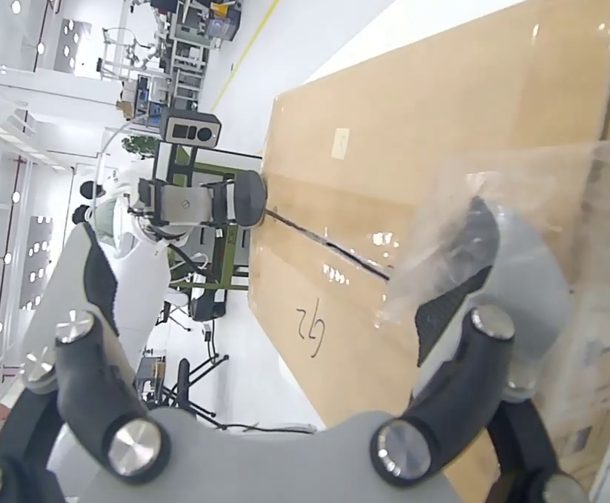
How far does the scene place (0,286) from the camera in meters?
5.587

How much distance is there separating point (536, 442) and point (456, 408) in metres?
0.024

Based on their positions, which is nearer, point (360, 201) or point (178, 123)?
point (360, 201)

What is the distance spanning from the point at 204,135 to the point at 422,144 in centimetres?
30.9

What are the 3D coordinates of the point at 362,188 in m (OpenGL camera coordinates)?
(0.033, 0.037, -0.210)

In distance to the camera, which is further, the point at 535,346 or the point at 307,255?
the point at 307,255

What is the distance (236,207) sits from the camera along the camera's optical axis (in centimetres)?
37.2

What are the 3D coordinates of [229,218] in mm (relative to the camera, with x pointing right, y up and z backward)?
(-84, 35, -376)

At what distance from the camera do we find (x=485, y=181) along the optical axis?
114 mm

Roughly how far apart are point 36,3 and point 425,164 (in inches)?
288.94

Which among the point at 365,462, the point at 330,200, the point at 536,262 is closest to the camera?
the point at 365,462

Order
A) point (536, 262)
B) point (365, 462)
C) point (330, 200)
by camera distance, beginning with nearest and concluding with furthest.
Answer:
point (365, 462) → point (536, 262) → point (330, 200)

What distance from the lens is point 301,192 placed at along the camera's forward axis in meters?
0.293

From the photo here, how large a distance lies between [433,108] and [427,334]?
112 mm

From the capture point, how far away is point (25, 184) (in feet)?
18.187

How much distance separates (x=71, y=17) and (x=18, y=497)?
6.934 m

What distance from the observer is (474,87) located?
0.454 feet

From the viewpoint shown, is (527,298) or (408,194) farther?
(408,194)

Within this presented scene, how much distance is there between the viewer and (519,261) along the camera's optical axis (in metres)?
0.083

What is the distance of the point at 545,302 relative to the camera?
81mm

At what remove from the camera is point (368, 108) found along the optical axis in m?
0.206

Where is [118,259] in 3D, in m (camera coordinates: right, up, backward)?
(-0.245, -0.012, -0.451)

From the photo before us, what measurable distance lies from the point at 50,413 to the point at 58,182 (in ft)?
23.101
